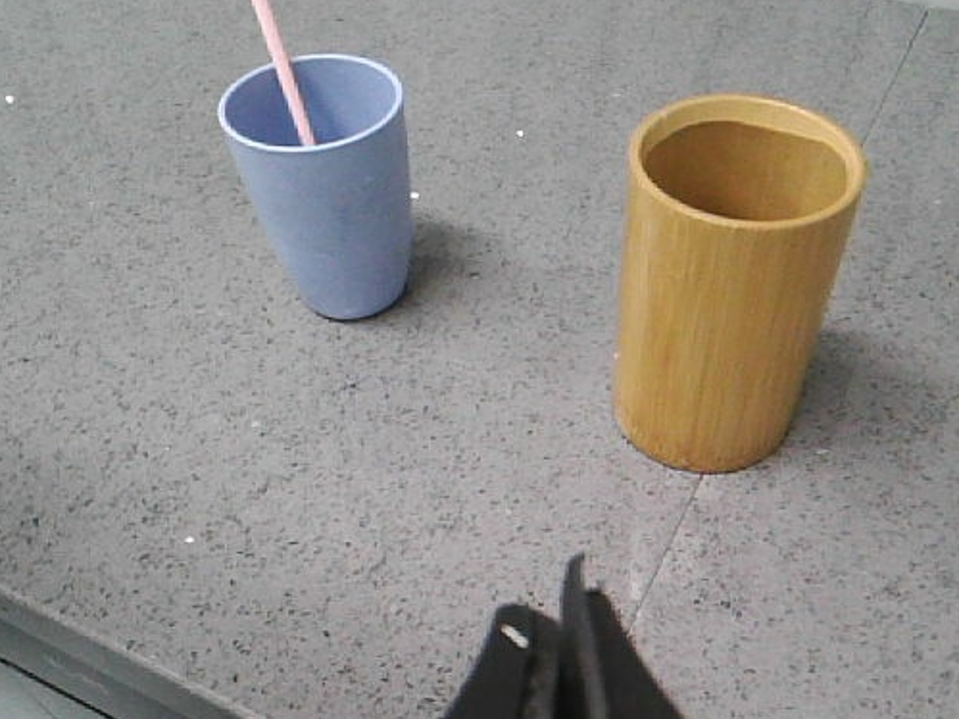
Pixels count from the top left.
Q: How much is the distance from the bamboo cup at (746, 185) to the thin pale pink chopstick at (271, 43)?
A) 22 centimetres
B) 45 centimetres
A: A) 22 centimetres
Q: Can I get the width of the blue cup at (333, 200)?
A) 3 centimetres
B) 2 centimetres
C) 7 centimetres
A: C) 7 centimetres
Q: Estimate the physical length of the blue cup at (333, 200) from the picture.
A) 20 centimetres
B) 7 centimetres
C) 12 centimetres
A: C) 12 centimetres
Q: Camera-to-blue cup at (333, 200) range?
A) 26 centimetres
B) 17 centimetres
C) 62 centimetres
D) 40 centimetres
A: D) 40 centimetres
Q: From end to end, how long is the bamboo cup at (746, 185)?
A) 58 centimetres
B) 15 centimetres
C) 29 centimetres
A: B) 15 centimetres
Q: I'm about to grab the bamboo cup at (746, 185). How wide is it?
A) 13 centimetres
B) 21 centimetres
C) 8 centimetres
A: C) 8 centimetres
